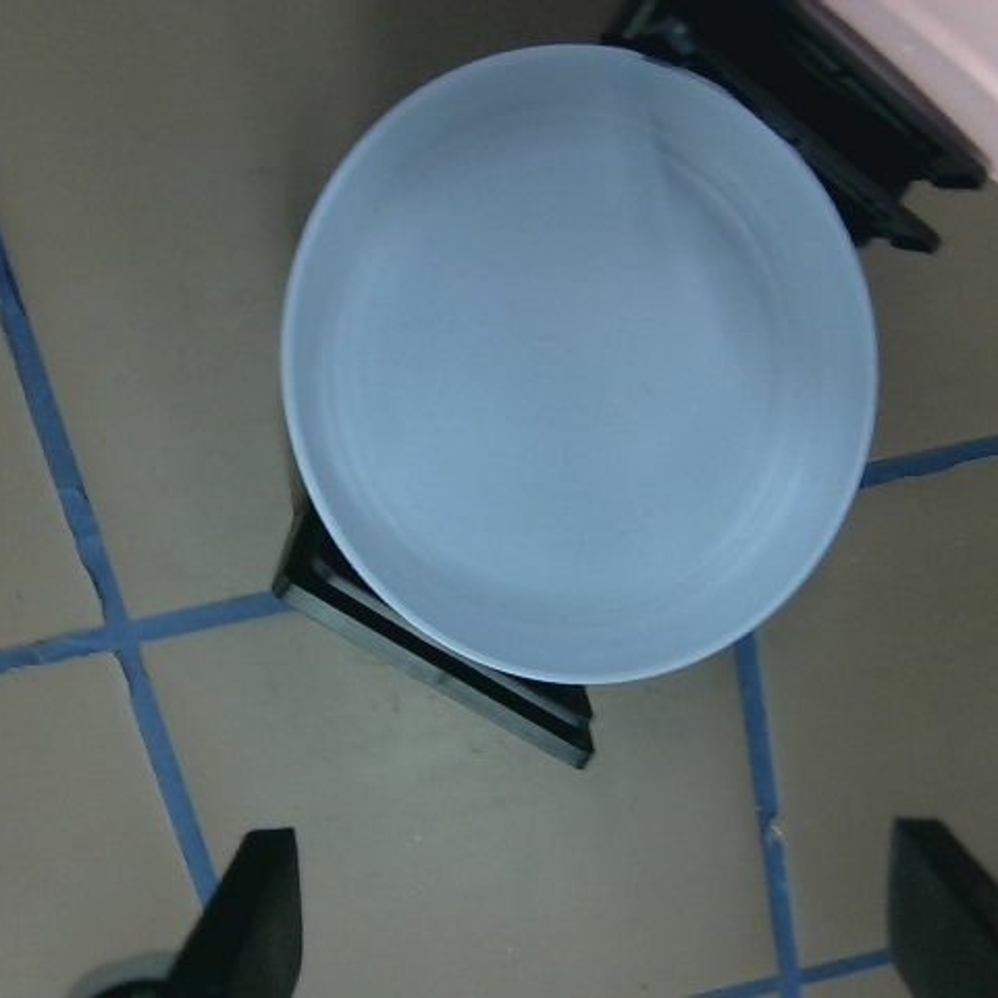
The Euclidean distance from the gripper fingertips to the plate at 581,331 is 21 cm.
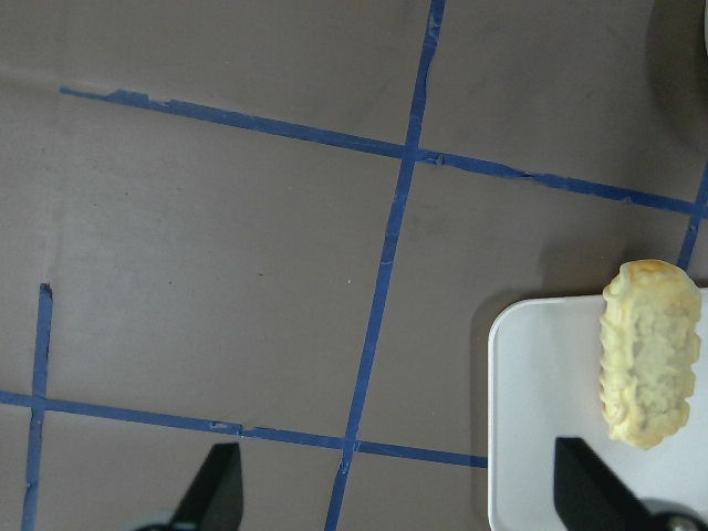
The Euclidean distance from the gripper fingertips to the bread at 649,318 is 28 cm.
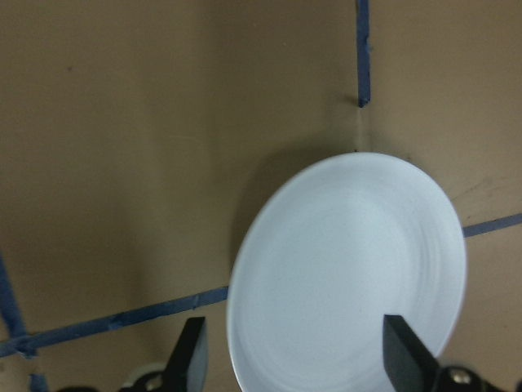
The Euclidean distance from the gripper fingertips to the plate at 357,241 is 14 cm.
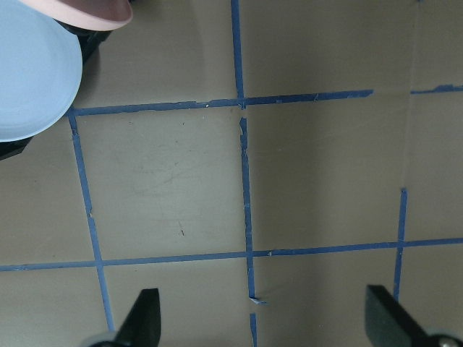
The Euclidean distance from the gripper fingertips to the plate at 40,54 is 44 cm.
